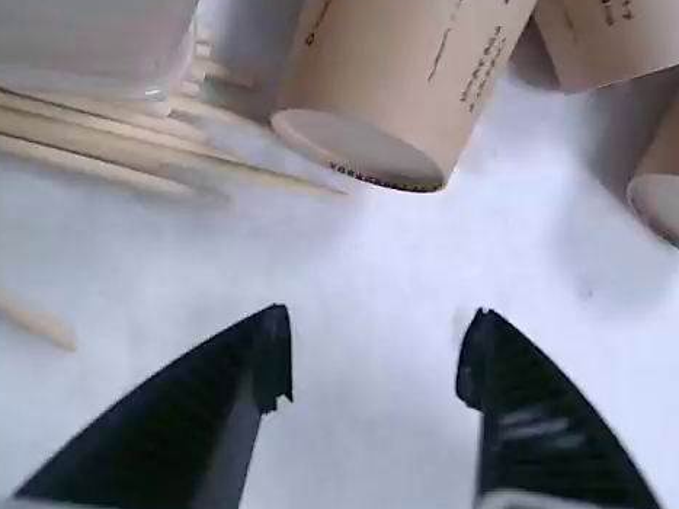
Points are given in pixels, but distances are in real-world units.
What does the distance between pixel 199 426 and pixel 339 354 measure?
0.383ft

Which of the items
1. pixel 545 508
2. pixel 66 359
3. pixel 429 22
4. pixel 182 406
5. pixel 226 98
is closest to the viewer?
pixel 545 508

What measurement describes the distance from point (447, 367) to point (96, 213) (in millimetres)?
122

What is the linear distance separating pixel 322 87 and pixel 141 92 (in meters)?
0.055

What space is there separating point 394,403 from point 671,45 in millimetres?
140

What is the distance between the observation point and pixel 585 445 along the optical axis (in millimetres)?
94

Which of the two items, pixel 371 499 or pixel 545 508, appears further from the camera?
pixel 371 499

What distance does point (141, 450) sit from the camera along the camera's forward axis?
0.091 meters

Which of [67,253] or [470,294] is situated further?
[470,294]

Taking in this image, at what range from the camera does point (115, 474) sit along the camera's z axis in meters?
0.086

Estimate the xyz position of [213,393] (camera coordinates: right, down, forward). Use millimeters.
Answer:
(-20, 22, 105)

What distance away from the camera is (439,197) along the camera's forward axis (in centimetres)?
22.8

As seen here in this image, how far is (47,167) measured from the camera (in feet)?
0.621

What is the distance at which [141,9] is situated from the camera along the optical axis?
0.143m

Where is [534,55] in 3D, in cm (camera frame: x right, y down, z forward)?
(7.3, -7.5, 24.6)

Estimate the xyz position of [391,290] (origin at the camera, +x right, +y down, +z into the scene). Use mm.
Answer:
(17, 12, 219)

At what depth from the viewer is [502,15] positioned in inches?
6.68

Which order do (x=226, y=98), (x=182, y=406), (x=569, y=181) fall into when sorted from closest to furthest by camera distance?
(x=182, y=406)
(x=226, y=98)
(x=569, y=181)

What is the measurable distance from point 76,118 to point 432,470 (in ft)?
0.509

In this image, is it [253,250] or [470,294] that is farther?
[470,294]

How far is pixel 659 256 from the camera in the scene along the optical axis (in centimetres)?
25.4

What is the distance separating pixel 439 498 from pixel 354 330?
6.0 cm

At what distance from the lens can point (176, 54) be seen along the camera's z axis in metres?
0.180
